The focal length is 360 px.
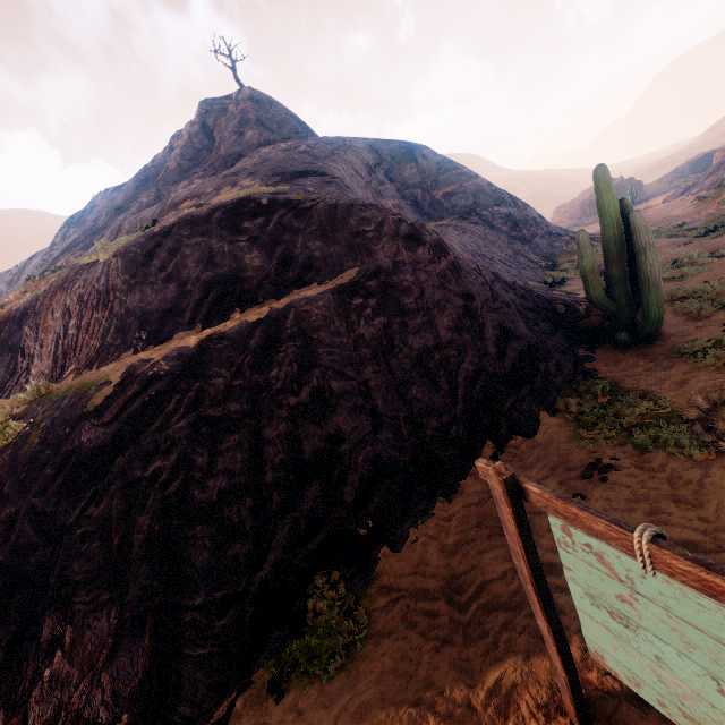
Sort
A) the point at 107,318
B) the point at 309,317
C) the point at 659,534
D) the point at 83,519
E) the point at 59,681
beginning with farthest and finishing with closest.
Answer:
the point at 107,318 → the point at 309,317 → the point at 83,519 → the point at 59,681 → the point at 659,534

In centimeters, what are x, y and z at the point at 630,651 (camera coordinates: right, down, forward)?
(151, 163, 204)

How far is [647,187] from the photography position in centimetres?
6950

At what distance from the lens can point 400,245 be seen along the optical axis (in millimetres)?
8078

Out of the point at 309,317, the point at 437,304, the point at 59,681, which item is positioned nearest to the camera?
the point at 59,681

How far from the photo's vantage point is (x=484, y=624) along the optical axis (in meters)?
3.63

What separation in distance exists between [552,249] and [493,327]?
1724 cm

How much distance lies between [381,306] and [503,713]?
231 inches

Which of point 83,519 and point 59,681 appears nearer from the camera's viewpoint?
point 59,681

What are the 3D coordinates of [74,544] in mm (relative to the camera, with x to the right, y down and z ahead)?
(-3660, 2308, 4602)

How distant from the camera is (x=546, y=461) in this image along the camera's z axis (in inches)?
224

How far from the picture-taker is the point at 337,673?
371 cm

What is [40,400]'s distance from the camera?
6184mm

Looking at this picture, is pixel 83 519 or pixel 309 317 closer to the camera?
pixel 83 519

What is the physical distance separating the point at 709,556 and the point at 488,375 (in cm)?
413

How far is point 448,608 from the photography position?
3889 millimetres

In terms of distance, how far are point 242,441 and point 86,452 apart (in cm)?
214

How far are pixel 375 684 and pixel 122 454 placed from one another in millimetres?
4211

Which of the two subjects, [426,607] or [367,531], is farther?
[367,531]

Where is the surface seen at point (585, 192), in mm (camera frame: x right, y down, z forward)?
(43176, -33069, 70312)

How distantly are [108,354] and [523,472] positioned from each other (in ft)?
27.9

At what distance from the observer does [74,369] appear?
26.7 feet

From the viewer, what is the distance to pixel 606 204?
7.95m
